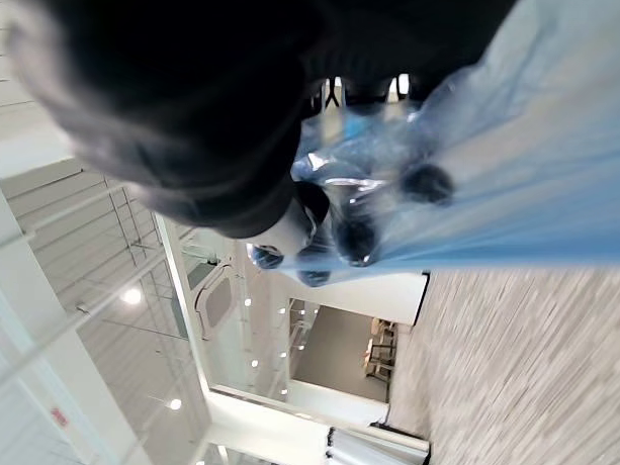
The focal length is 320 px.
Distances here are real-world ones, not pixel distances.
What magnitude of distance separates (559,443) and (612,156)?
4.928ft

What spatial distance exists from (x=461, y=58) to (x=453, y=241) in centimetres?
6.0

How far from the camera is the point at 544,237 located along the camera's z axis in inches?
4.03

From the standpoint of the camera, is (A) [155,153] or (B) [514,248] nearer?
(A) [155,153]

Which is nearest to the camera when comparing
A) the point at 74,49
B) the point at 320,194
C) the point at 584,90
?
the point at 74,49

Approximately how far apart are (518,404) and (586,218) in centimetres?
175.4

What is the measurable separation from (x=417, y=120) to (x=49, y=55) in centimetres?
8.8

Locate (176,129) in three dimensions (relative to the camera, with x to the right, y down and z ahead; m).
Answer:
(-0.020, -0.015, 0.047)

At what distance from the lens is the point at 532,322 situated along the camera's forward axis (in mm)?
1490

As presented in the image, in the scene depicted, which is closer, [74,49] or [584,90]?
[74,49]

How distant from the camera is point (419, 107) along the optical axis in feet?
0.314

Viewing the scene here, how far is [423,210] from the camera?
0.107 metres

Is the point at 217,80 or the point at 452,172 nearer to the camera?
the point at 217,80

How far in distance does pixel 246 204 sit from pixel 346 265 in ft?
0.189

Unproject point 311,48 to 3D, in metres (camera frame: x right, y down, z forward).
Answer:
(0.000, -0.032, 0.057)

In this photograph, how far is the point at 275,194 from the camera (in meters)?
0.074

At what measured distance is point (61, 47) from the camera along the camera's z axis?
0.039 metres

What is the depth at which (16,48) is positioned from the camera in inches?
1.64

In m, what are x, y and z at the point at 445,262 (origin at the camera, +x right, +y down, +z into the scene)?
(0.046, 0.010, 0.111)

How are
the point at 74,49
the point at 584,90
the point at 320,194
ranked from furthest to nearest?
the point at 320,194 > the point at 584,90 > the point at 74,49

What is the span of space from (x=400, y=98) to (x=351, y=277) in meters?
0.062

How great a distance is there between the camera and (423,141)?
0.100 m

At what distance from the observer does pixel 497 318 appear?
1843 millimetres
